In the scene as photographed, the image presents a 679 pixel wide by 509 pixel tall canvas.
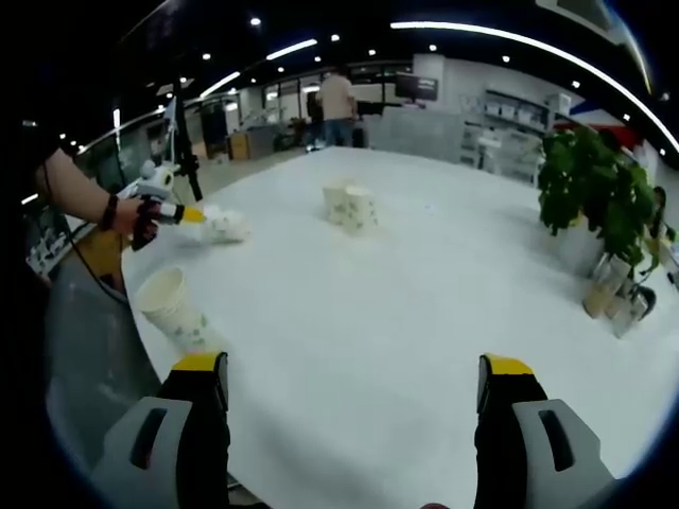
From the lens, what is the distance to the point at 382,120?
40.89 inches

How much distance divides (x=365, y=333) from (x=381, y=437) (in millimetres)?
123

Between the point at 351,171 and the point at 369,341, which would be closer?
the point at 369,341

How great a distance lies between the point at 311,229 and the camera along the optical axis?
44.2cm

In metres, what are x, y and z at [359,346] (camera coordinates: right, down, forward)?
(0.010, 0.098, 0.237)

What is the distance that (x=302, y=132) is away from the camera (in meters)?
5.263

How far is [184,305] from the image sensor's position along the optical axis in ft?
0.594

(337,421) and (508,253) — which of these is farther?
(508,253)

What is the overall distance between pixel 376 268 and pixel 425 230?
0.514 ft

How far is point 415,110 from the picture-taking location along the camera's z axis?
0.928m

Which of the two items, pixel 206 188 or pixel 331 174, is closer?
pixel 331 174

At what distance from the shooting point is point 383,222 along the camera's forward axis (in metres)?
0.458

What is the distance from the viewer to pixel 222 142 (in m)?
5.085

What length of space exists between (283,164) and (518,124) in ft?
15.511

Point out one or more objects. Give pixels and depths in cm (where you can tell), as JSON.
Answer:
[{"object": "tipped cup", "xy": [225, 225], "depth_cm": 38.5}, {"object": "table", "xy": [424, 306], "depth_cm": 27.8}, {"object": "upright cup", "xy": [176, 306], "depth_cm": 17.1}, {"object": "plant", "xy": [599, 191]}]

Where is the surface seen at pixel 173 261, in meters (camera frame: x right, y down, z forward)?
(-0.377, 0.007, 0.371)

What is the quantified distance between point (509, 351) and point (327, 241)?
34.1 centimetres

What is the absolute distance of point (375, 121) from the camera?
7.142 ft
